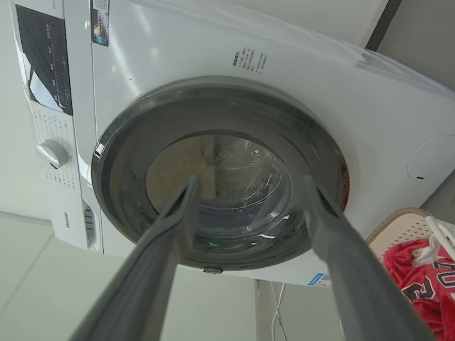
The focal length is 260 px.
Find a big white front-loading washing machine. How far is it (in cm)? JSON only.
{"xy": [181, 87], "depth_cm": 35.3}
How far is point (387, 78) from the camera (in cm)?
40.1
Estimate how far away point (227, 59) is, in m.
0.375
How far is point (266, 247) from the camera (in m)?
0.603
